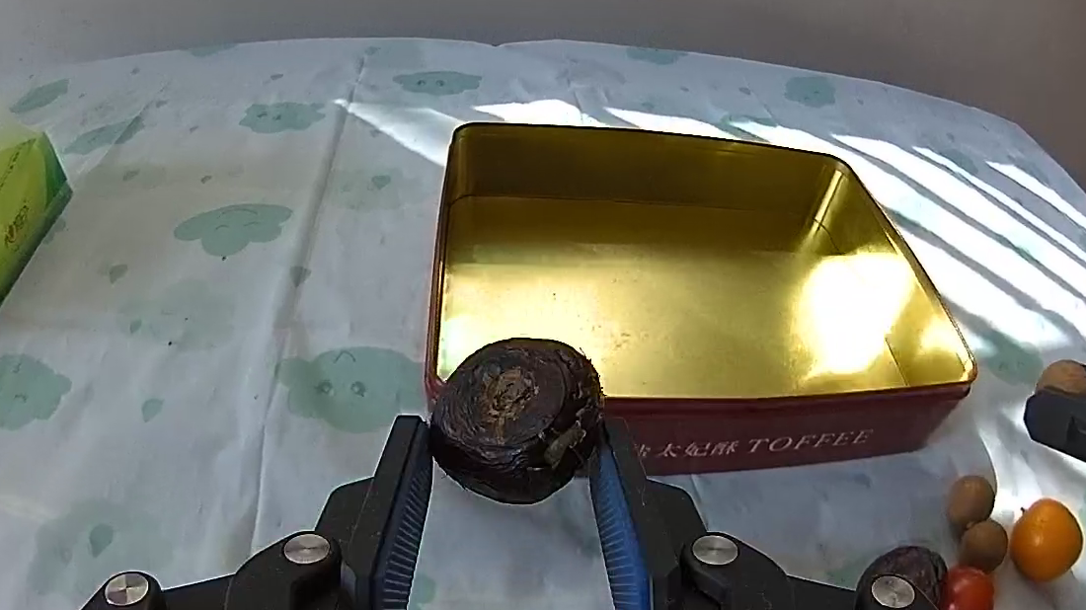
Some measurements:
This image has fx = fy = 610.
Compared with the dark wrinkled fruit at column 517, row 419, is the red toffee tin at column 752, row 447 on the right or the left in the picture? -> Right
camera-relative depth of the red toffee tin at column 752, row 447 versus the dark wrinkled fruit at column 517, row 419: farther or closer? -> Farther
Is the dark wrinkled fruit at column 517, row 419 more than 0.53 inches wide from edge to edge? -> Yes
